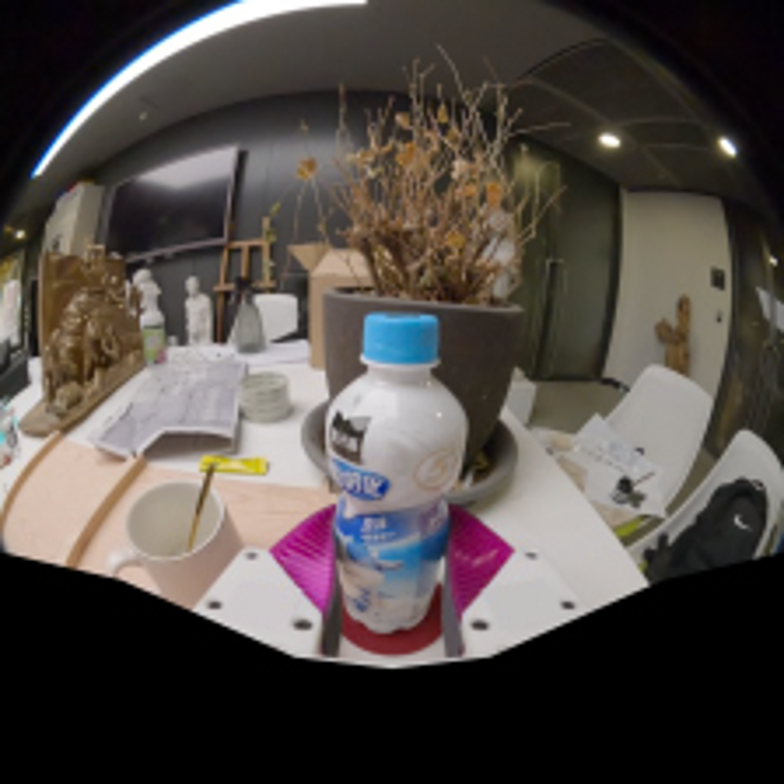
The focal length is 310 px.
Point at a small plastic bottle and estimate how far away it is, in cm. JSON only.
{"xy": [397, 435], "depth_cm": 9.6}
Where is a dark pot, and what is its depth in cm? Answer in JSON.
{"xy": [481, 348], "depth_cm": 26.0}
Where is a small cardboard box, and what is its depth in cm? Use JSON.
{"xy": [341, 267], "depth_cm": 61.3}
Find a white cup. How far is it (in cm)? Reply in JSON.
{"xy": [159, 519], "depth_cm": 17.0}
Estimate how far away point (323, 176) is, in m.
1.893
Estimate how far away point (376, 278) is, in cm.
33.9
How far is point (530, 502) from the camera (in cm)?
31.3
